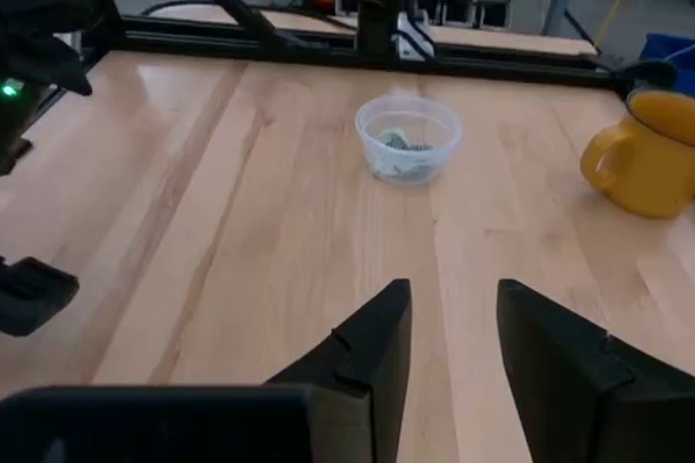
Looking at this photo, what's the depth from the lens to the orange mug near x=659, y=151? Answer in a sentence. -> In camera coordinates, the orange mug near x=659, y=151 has a depth of 0.401 meters.
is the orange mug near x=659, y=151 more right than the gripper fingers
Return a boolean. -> True
